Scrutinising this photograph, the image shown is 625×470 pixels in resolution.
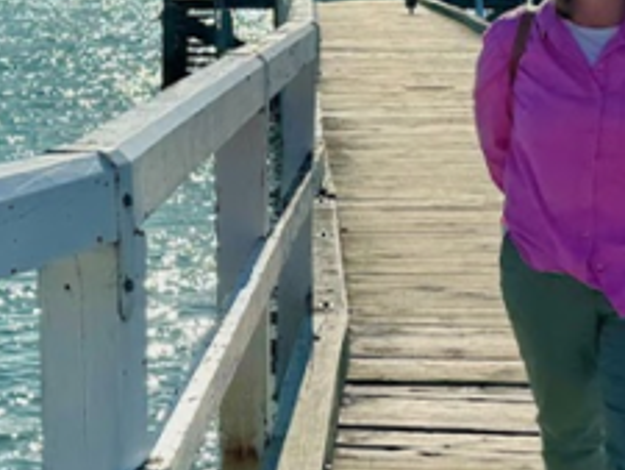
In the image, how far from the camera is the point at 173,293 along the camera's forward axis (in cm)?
2061

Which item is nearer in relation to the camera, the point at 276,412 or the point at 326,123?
the point at 276,412

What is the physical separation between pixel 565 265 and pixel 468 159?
9.76m

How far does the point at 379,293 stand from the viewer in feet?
27.3

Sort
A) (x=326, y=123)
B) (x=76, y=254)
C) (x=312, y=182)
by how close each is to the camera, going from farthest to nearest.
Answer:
1. (x=326, y=123)
2. (x=312, y=182)
3. (x=76, y=254)

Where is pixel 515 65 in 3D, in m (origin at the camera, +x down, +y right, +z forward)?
(-0.39, 0.46, 3.93)

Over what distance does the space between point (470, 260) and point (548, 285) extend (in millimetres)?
5324

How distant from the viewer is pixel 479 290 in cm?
836

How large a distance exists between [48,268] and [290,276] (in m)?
4.04

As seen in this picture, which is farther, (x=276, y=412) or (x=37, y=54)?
(x=37, y=54)

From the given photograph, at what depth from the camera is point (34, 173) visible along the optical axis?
2.04 metres

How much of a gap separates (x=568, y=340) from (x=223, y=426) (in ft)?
7.24

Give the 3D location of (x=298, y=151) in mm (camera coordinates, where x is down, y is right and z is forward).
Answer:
(-293, -49, 6036)

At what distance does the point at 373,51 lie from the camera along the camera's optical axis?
1008 inches

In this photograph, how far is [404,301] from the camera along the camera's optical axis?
811cm

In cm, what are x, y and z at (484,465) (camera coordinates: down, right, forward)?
(72, 54, 545)

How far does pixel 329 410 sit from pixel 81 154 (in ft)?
10.4

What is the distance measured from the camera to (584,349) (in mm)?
3918

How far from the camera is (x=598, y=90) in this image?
12.3 ft

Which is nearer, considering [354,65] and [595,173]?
[595,173]

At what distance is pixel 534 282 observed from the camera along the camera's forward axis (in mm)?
3906

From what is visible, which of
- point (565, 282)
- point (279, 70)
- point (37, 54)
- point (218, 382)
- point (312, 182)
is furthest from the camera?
point (37, 54)

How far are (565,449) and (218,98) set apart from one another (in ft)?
4.21
